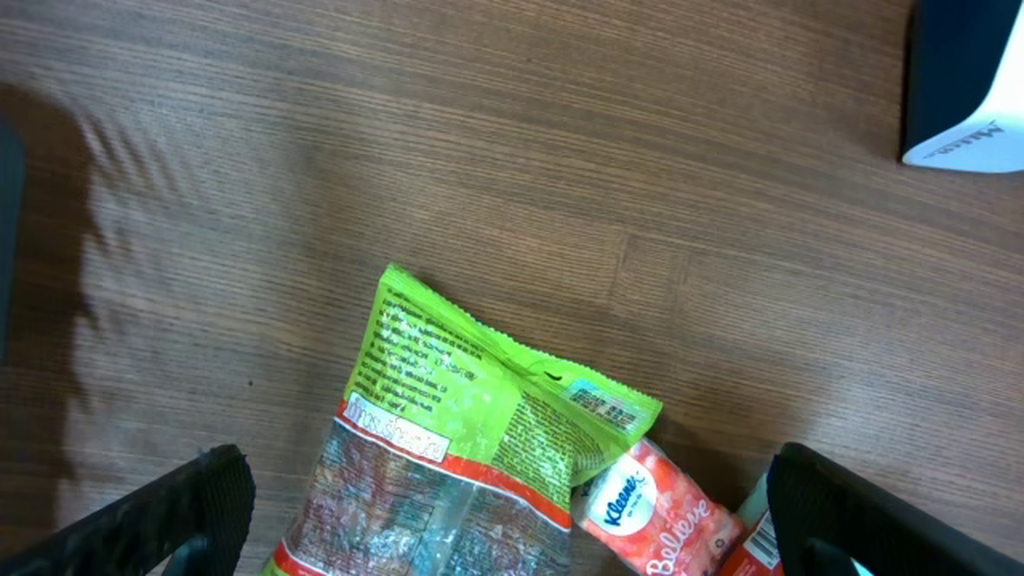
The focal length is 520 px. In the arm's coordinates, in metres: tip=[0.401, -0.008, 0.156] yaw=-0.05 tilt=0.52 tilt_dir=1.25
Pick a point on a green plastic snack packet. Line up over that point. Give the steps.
Green plastic snack packet: pixel (482, 424)
Where the gripper would land: (465, 380)
Gap right in the picture ≈ 0.008 m
Gap up in the picture ≈ -0.020 m
Picture right, in the arm's axes = (cos(yaw), sin(yaw)) = (cos(-0.05), sin(-0.05)) = (0.999, -0.050)
Picture up, in the arm's axes = (-sin(yaw), cos(yaw)) = (0.050, 0.999)
Move = gap right × picture right + gap up × picture up = 0.008 × (0.999, -0.050) + (-0.020) × (0.050, 0.999) = (0.007, -0.020) m
New position = tip + move = (0.401, -0.008) + (0.007, -0.020) = (0.408, -0.028) m
Distance to move = √(0.007² + (-0.020)²) = 0.021 m
Lined up already (within 0.02 m)? 0.021 ≥ 0.02, so no
